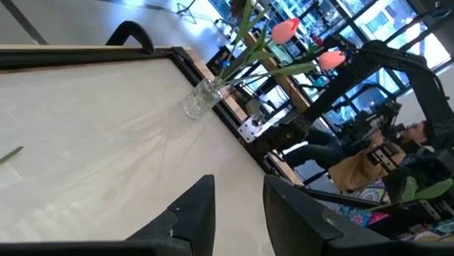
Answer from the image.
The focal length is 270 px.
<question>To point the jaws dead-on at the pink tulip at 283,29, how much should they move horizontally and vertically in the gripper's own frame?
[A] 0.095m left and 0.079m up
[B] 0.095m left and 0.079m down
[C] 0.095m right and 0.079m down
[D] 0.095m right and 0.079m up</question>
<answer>[D]</answer>
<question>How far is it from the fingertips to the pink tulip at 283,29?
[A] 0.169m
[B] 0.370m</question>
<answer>[B]</answer>
